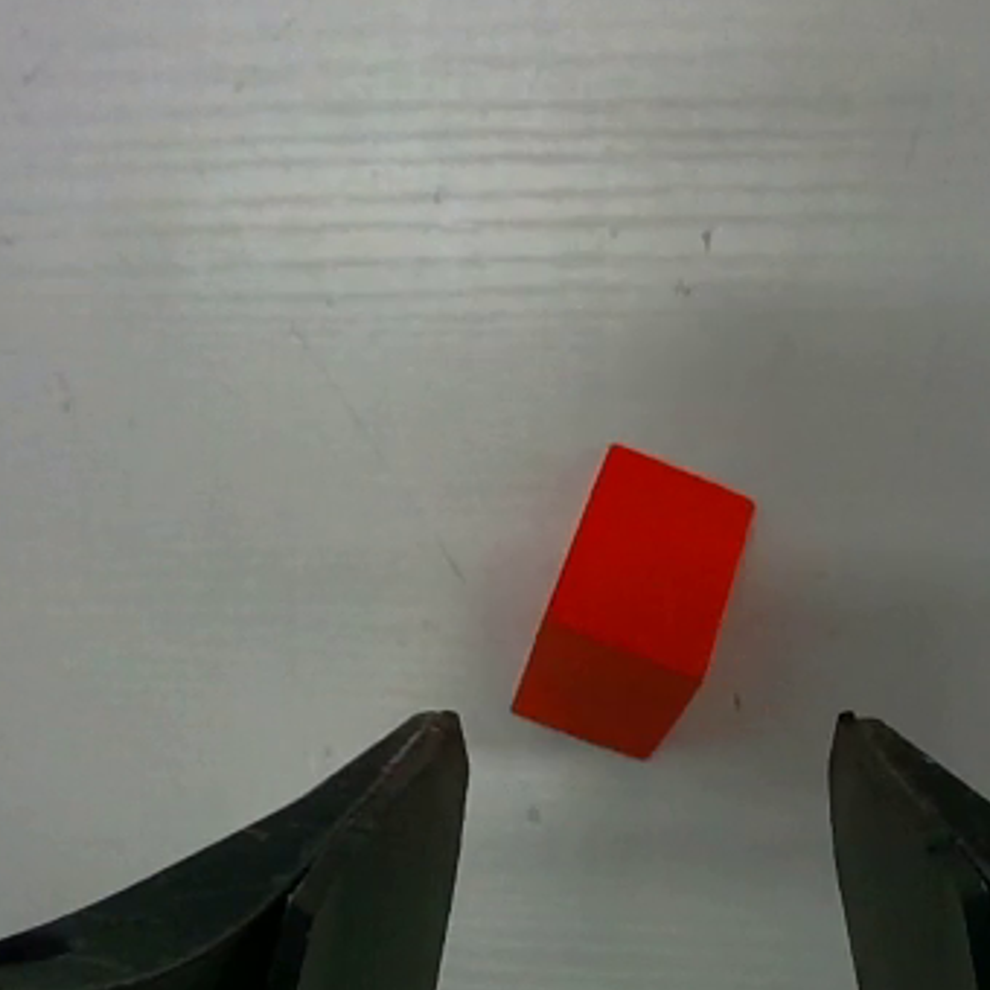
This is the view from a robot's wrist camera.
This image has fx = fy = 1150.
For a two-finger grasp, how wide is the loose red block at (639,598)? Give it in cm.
2.4 cm
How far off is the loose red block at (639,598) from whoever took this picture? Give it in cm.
16.7 cm
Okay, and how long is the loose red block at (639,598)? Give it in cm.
4.6 cm
